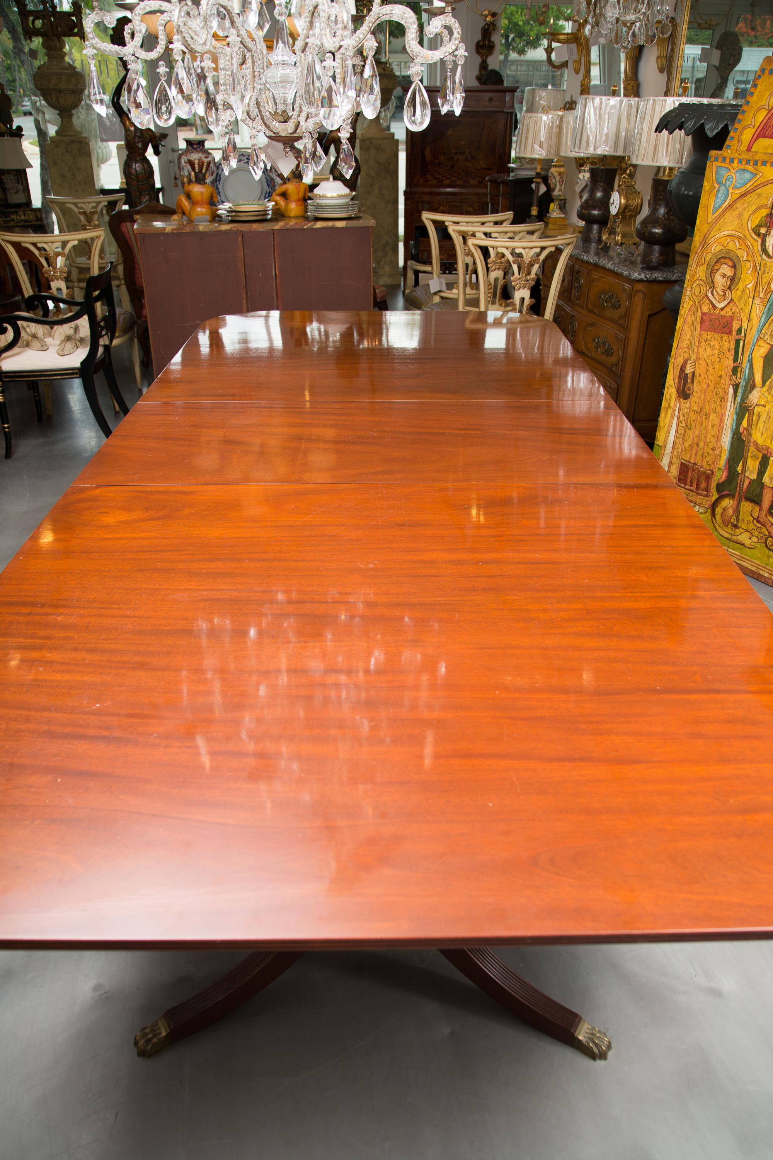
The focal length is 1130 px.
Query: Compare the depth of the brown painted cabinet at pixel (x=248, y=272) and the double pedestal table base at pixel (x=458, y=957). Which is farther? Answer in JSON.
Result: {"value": "brown painted cabinet"}
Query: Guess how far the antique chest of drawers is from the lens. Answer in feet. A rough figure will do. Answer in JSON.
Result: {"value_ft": 12}
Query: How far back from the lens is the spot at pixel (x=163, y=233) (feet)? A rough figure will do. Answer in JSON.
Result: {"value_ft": 12}
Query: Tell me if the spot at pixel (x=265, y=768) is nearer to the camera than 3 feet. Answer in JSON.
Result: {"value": false}
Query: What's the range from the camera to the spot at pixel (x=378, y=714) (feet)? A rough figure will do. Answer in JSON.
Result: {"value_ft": 5}
